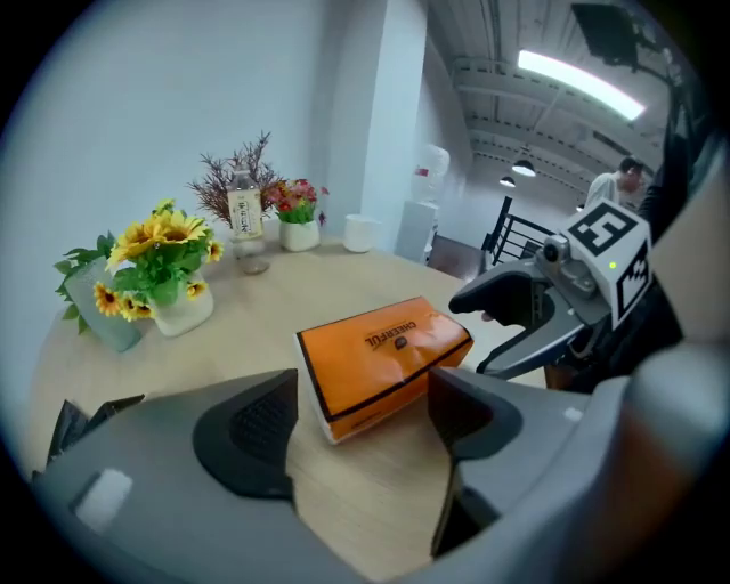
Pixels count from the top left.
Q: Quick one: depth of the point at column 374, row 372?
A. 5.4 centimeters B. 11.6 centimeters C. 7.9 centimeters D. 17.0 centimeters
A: B.
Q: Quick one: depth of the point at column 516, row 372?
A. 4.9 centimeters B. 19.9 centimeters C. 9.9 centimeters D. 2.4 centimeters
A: C.
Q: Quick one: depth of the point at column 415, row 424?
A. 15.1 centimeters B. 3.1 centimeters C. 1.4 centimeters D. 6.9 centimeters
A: A.
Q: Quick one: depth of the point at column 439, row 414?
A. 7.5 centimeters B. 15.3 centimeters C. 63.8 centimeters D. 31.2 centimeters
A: A.
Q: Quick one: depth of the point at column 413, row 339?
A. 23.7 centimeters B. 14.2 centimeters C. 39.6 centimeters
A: B.
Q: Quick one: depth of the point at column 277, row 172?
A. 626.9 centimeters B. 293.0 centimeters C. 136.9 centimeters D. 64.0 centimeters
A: D.
